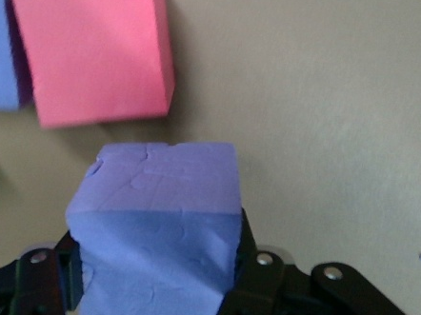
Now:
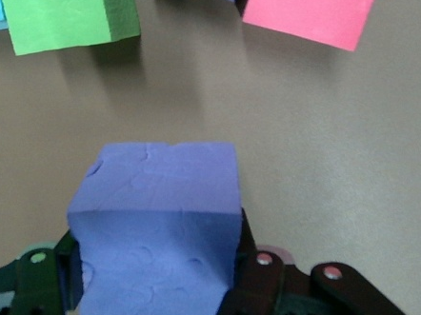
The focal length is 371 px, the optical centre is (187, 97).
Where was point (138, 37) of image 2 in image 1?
out of view
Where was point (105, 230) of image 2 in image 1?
moved
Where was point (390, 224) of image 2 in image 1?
[328, 236]
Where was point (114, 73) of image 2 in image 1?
out of view
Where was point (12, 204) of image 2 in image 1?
out of view
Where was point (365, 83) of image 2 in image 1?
[234, 110]
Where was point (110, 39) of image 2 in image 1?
out of view
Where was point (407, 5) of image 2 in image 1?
[237, 18]
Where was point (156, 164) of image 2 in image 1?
moved
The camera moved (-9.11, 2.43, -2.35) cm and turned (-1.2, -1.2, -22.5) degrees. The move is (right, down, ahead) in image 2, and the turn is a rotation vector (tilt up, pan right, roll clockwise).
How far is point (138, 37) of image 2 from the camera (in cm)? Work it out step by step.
In image 1: out of view, so can't triangulate
Estimated depth ≈ 26.2 cm
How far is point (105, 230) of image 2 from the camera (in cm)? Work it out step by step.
In image 1: it moved, so can't triangulate
Estimated depth ≈ 12.3 cm
